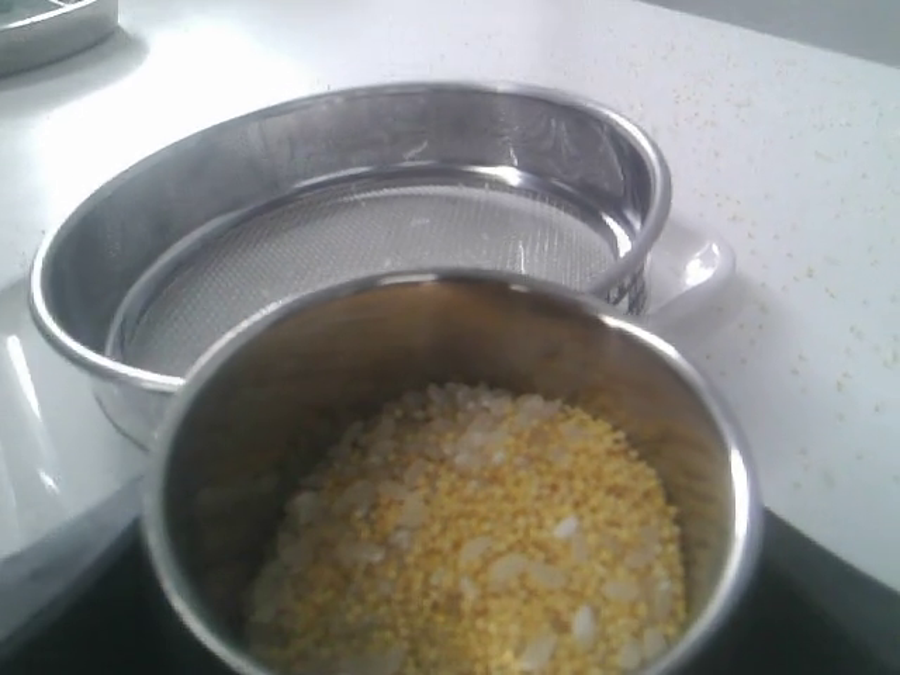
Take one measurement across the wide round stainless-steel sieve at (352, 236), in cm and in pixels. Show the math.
True size ~ 19.5 cm
Endpoints: (37, 320), (659, 155)
Apparent size = sqrt((659 - 37)**2 + (320 - 155)**2) = 644 px
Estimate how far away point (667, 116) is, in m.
0.405
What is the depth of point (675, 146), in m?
0.371
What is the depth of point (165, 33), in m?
0.637
